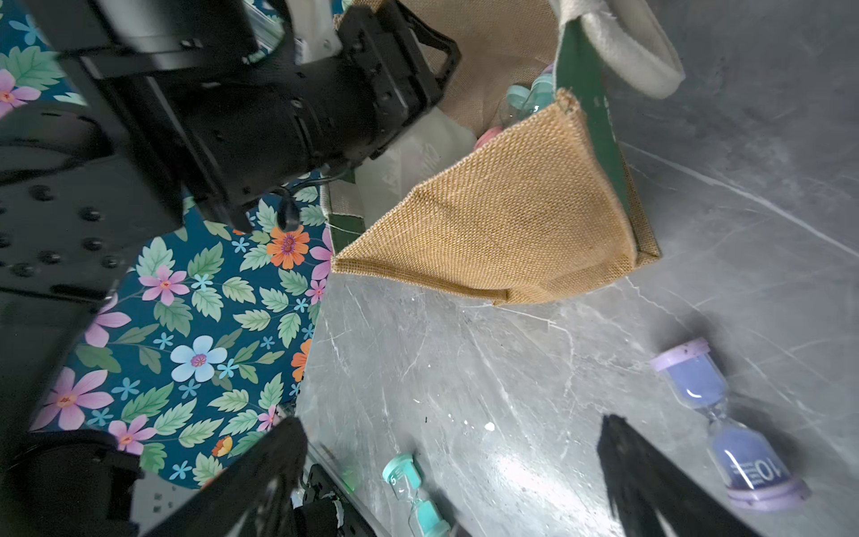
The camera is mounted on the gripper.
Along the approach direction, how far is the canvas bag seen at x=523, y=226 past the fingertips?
13.4 centimetres
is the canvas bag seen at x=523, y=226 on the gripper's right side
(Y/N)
Y
